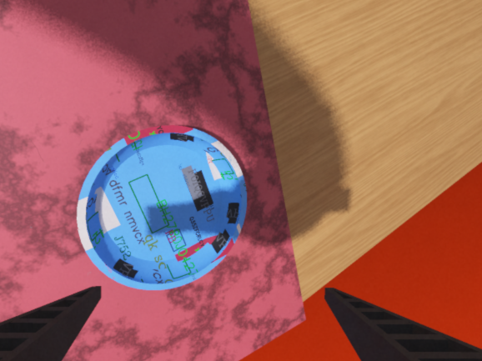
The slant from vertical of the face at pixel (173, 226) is 90 deg.
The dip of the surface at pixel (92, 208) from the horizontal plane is 54 deg.
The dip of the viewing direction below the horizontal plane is 60 deg.
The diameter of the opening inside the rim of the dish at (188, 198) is 10 cm.
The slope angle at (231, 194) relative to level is 53 deg.
